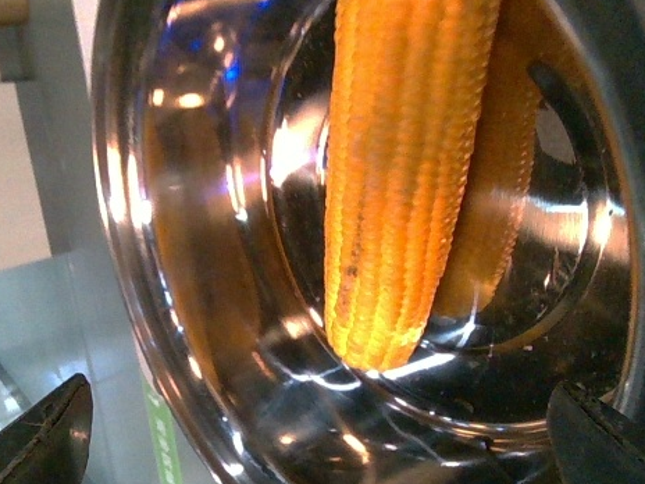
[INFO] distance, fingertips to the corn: 3.8 inches
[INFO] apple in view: N
